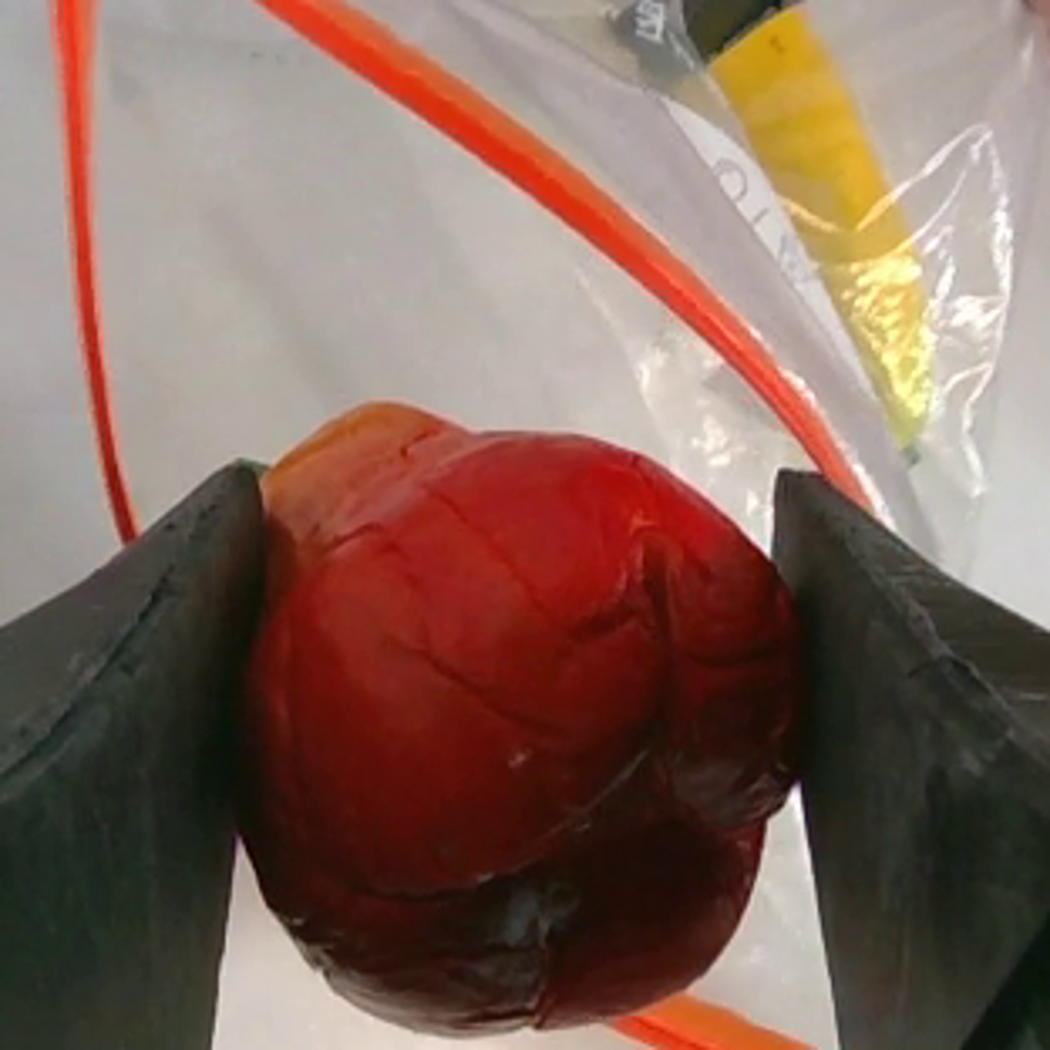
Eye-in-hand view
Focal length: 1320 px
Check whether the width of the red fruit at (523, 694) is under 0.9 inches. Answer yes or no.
no
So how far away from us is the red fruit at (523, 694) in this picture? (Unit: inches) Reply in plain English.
Looks like 4.3 inches.
